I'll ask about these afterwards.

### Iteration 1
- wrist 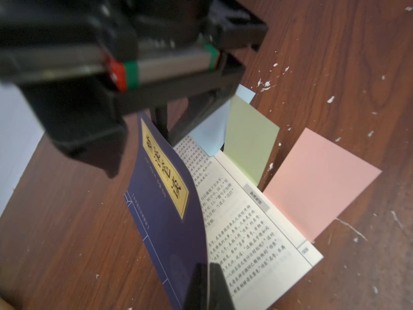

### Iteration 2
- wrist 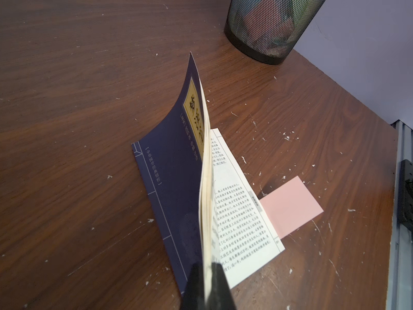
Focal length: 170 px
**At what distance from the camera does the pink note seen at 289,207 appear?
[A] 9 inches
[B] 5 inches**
A

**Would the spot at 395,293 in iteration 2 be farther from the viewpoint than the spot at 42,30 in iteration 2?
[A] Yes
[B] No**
B

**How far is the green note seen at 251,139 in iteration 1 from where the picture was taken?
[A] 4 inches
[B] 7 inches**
B

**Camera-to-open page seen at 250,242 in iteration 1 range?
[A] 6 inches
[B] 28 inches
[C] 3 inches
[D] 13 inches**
A

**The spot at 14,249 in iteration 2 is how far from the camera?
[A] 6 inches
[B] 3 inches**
A

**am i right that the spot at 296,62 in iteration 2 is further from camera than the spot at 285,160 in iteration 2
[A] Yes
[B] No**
A

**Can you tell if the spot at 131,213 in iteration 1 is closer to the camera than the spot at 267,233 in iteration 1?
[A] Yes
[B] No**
B

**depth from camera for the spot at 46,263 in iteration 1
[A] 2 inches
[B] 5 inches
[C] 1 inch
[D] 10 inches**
D

